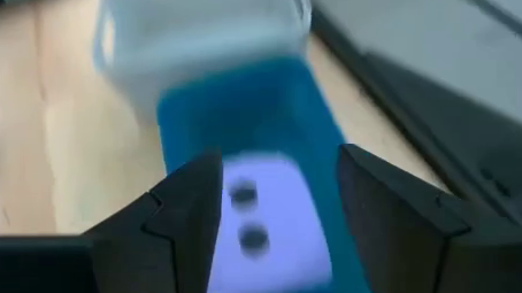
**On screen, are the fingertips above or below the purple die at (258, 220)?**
above

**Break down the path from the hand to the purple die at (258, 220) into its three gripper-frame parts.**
left by 0.2 centimeters, then down by 8.4 centimeters, then forward by 7.5 centimeters

